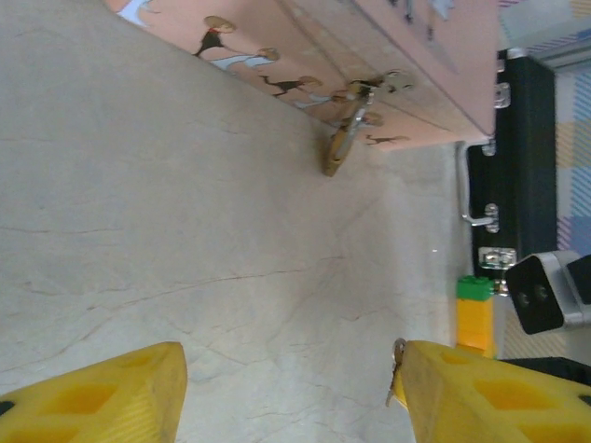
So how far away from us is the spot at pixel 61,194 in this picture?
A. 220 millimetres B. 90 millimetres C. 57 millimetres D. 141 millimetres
D.

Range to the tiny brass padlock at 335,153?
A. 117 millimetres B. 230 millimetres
B.

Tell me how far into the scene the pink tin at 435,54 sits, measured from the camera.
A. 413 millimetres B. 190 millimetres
B.

